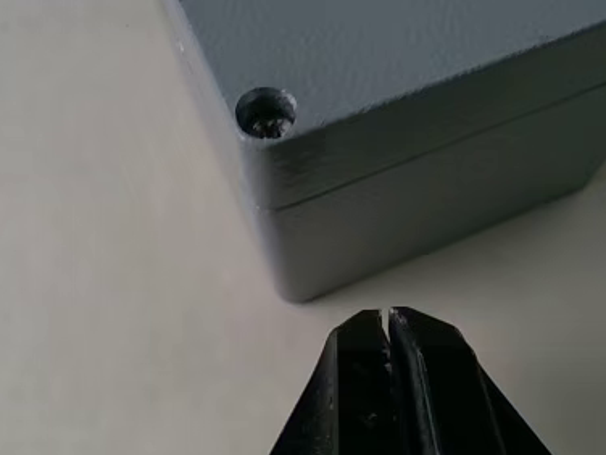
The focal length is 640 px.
**Question:** Depth estimate for pixel (421, 244), please. In mm, please. Number only.
**Answer:** 129

**Question:** Estimate the distance between the camera and pixel (345, 45). In mm, please. Number only.
**Answer:** 88

**Question:** How far is it from pixel (561, 4) over to pixel (439, 415) in mm? Number only.
**Answer:** 61

**Question:** From the camera, how far is pixel (561, 4) in mm? Number only.
**Answer:** 90

**Question:** Pixel (379, 29) vs pixel (74, 242): is the first one nearer the camera?
**Answer:** yes

**Question:** Range to pixel (502, 405) in mm? Number only.
**Answer:** 71

**Question:** Report the depth value at pixel (439, 415). In mm, please. Number only.
**Answer:** 65

